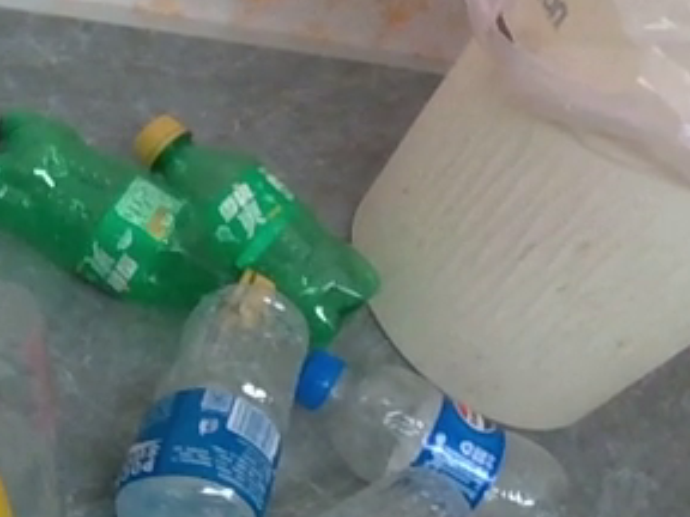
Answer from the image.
**Of the spot at (x=442, y=436) and the spot at (x=176, y=441), which lies nearer to the camera?**
The spot at (x=176, y=441).

**Not the pixel distance, the real one: how far is the spot at (x=442, y=436) from the spot at (x=437, y=8)? Write numbers in words.**
Forty-eight centimetres.

**Find the distance between the spot at (x=125, y=355) and the spot at (x=176, y=441). Write numbers in words.**
Ten centimetres.

**Of the spot at (x=437, y=8) and the spot at (x=125, y=355), is the latter farther from the camera?**
No.

**What is the depth value of the spot at (x=123, y=467)? Write numbers in words.**
Forty-six centimetres.

